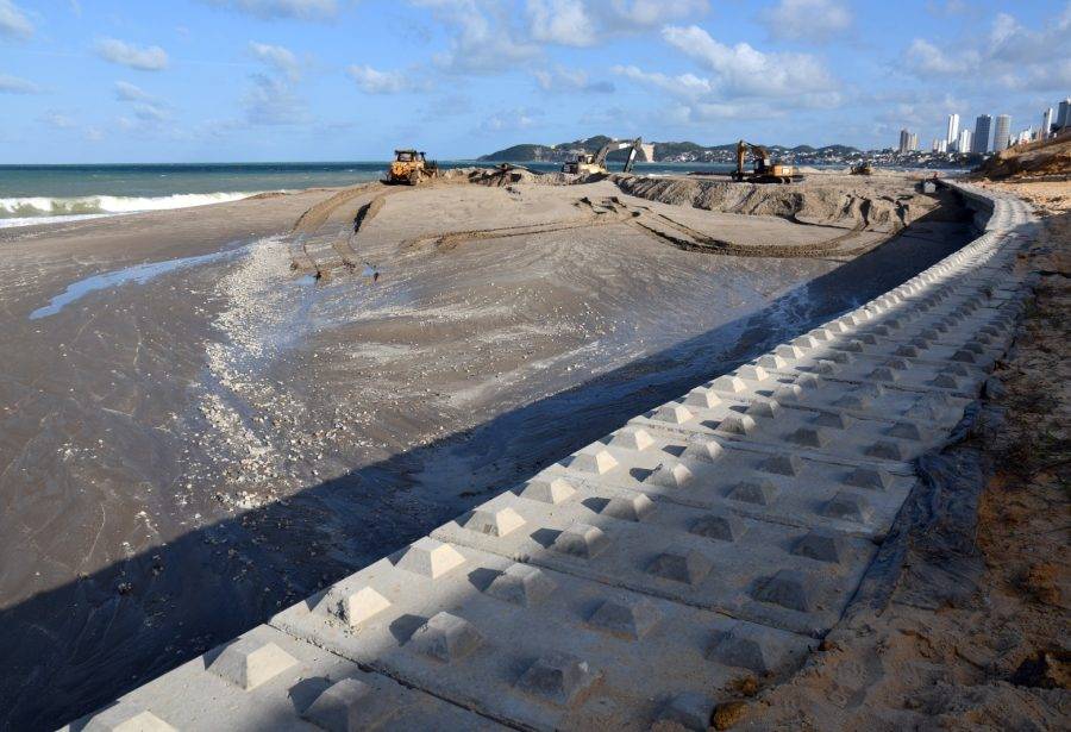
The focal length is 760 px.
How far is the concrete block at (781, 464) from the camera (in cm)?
365.8
